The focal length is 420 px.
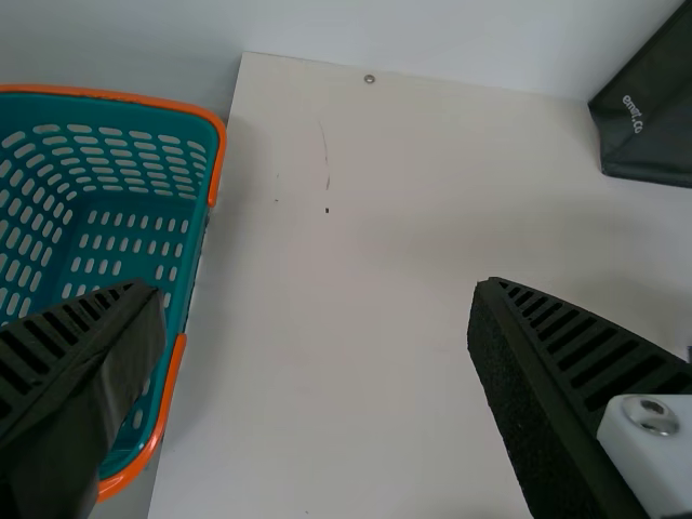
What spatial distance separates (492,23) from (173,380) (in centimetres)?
52.5

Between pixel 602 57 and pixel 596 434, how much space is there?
0.638 metres

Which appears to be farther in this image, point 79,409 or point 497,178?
point 497,178

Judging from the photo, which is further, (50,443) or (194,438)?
(194,438)

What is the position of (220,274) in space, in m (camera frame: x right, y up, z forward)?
(-0.129, -0.022, 0.431)

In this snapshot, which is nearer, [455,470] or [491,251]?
[455,470]

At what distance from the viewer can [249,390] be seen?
1.280ft

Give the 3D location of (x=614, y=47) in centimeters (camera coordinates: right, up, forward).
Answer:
(34.5, 26.4, 53.6)

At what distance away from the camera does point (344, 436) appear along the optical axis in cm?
38.7

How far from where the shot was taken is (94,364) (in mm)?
79

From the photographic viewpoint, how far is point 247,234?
1.484ft

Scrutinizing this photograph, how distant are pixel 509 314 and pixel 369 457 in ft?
1.099

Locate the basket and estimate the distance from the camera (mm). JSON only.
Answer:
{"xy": [199, 233], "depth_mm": 382}

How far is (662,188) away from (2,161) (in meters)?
0.814

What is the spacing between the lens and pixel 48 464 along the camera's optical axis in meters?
0.065

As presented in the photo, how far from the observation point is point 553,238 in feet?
1.666

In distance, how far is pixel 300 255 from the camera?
452mm

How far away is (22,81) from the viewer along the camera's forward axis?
2.003 feet
